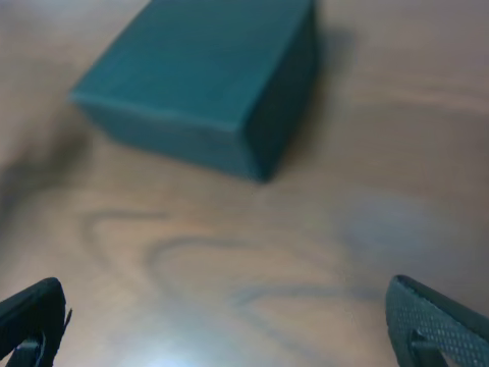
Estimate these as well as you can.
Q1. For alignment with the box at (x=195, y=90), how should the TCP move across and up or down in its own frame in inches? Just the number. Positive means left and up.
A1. (+0.9, +1.0)

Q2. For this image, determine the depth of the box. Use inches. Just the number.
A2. 10.8

